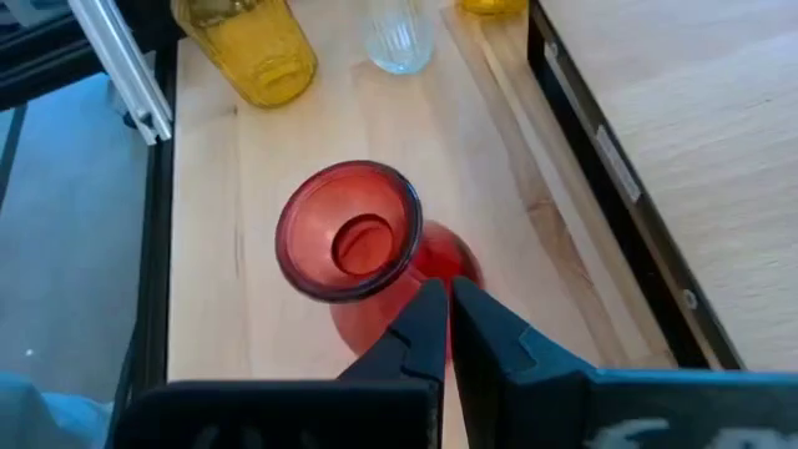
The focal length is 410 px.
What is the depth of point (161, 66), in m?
0.33
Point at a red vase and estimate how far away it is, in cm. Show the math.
Location: (362, 250)
Edges: (318, 300), (420, 208)
Apparent span = sqrt((420 - 318)**2 + (300 - 208)**2) = 137 px
Physical span ~ 3.7 cm
Depth = focal length * physical span / apparent span = 410 * 3.7 / 137 = 11.1 cm
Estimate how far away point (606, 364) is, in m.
0.18
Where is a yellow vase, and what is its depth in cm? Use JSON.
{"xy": [247, 35], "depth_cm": 24.0}
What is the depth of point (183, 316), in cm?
23.4
